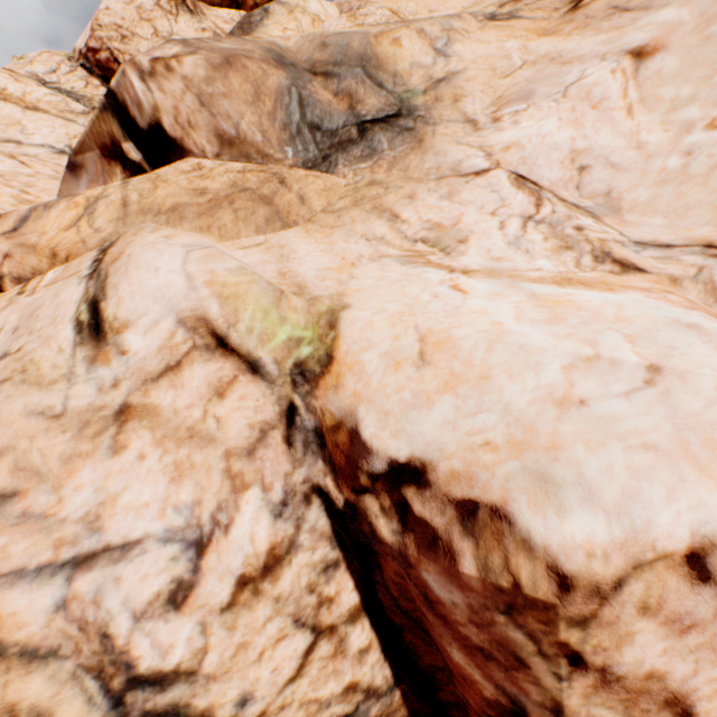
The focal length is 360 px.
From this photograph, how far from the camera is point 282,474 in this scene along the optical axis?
4.88 metres

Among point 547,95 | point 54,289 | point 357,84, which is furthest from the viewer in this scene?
point 357,84

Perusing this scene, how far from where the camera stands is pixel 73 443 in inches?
177

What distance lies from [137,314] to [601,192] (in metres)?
8.05

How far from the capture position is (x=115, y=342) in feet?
15.8

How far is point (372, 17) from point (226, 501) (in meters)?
17.0

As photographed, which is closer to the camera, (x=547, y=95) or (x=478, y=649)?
(x=478, y=649)

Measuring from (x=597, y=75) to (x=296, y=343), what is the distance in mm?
8010

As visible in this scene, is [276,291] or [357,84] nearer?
[276,291]

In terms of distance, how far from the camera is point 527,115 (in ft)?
24.6

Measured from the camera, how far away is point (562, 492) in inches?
132

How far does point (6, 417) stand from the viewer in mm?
4453

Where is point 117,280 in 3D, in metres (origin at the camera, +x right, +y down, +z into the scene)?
(-3.50, -1.13, 5.20)

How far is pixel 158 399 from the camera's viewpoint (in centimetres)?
468

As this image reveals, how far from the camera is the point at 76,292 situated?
5410 mm

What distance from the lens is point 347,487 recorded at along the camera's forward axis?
4637 millimetres

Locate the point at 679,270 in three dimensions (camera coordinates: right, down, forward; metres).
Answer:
(4.30, -1.18, 4.80)

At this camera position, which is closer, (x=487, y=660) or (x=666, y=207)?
(x=487, y=660)

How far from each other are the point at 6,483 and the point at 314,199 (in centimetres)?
713

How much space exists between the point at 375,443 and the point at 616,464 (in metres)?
2.46

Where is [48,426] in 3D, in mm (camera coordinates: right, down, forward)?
(-3882, 849, 4492)

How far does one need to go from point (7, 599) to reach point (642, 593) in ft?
20.1

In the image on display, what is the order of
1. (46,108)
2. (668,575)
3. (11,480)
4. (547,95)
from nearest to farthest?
(668,575) → (11,480) → (547,95) → (46,108)
